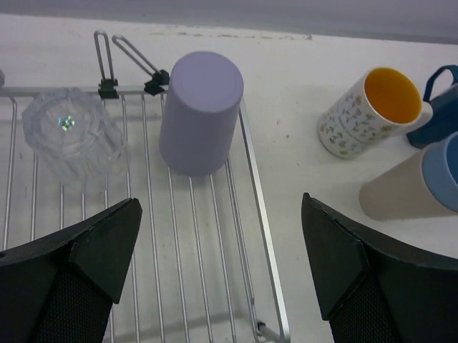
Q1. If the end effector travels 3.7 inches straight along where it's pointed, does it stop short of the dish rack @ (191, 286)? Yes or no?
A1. no

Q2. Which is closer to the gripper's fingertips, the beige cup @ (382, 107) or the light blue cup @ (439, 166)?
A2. The light blue cup is nearest.

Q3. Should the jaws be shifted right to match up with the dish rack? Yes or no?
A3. no

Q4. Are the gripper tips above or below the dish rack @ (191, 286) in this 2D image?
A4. In the 2D image, the gripper tips are above the dish rack @ (191, 286).

